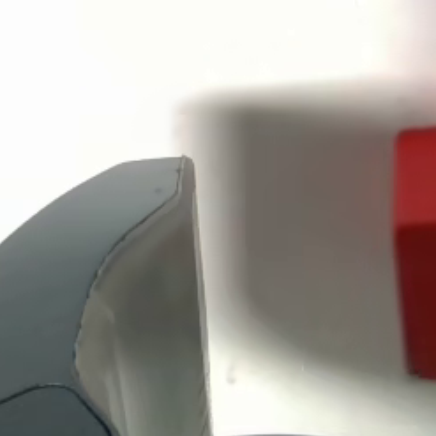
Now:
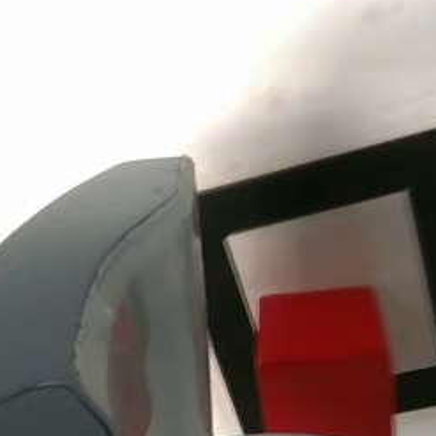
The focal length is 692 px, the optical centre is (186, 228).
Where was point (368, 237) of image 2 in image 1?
out of view
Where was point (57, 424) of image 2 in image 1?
on the gripper
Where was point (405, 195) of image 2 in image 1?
out of view
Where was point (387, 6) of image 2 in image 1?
out of view
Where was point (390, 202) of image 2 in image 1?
out of view
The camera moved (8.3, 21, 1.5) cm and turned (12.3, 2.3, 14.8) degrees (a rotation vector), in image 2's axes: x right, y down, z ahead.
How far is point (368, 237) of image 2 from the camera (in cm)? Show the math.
Same point in image 1: out of view, so can't triangulate
Depth by eye ≈ 23.1 cm
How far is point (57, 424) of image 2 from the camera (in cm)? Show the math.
Same point in image 1: it moves with the camera, so can't triangulate
Depth by eye ≈ 7.0 cm
